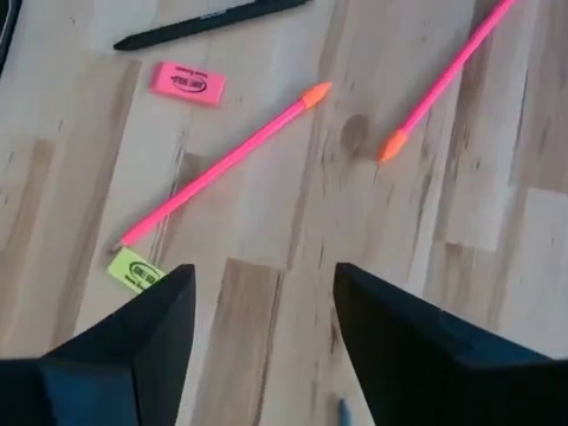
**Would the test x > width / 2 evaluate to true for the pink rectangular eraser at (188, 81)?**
no

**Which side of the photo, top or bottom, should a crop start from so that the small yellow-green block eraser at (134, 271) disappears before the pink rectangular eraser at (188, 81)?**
bottom

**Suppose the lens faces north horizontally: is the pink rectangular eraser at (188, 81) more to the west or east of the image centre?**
west

